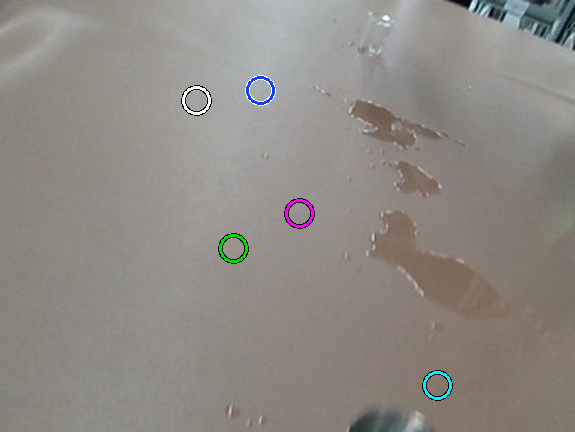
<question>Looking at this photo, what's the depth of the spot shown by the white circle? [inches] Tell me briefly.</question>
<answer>Maybe 29.8 inches.</answer>
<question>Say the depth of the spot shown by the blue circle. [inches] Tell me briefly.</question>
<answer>About 33.1 inches.</answer>
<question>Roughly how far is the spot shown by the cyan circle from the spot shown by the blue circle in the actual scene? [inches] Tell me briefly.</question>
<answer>Approximately 19.1 inches.</answer>
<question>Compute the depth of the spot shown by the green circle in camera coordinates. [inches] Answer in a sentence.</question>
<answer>That's 21.4 inches.</answer>
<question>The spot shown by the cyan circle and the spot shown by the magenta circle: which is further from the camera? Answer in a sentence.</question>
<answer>It's the spot shown by the magenta circle.</answer>
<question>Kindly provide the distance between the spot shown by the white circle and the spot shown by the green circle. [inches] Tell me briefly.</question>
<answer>Approximately 10.7 inches.</answer>
